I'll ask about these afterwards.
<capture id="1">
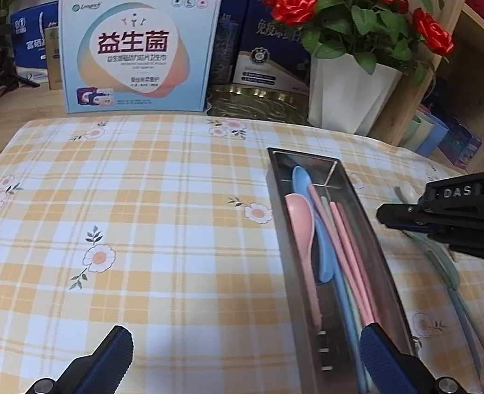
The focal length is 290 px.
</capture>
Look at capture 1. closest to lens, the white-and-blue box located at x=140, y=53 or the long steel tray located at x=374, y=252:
long steel tray
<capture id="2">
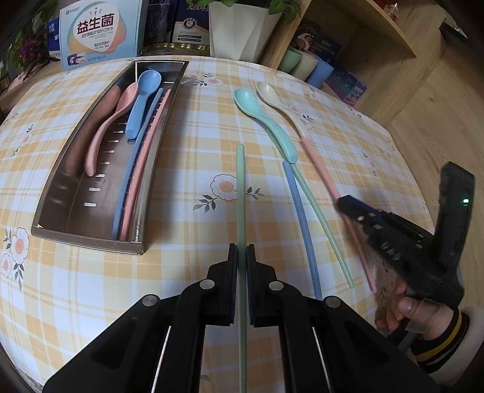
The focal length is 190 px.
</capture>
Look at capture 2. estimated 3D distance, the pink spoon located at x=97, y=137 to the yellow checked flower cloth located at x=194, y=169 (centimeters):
11
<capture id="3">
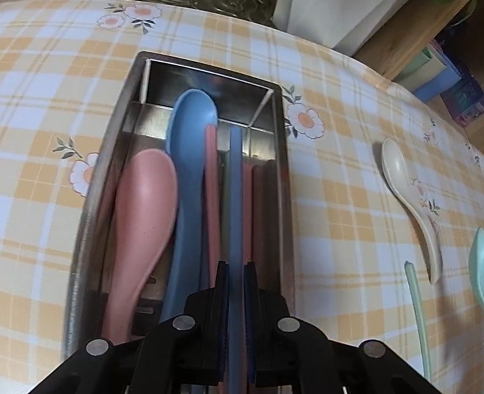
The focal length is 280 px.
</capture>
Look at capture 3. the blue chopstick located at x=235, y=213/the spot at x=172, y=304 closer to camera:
spot at x=172, y=304
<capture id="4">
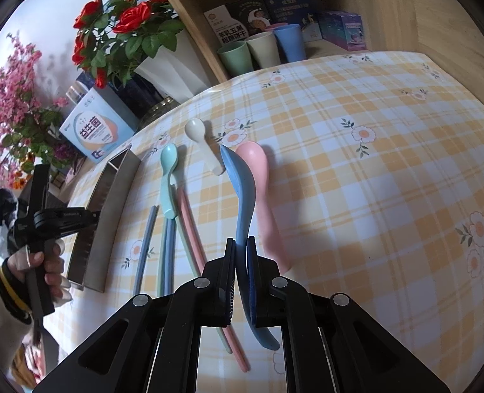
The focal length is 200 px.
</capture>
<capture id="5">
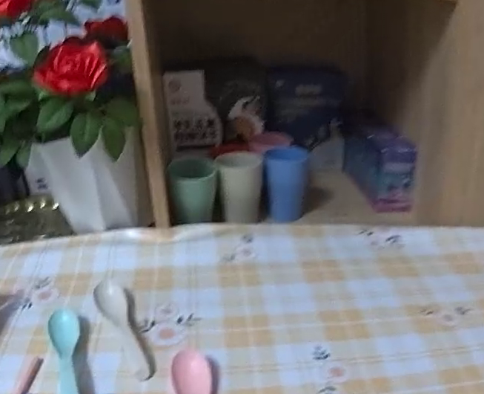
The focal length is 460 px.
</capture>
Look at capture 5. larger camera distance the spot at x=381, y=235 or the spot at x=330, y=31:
spot at x=330, y=31
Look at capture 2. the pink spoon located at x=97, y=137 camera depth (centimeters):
14
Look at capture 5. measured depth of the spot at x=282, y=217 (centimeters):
73
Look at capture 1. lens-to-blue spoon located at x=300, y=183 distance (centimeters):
33
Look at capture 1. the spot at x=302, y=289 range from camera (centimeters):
20
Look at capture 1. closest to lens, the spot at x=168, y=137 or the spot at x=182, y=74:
spot at x=168, y=137
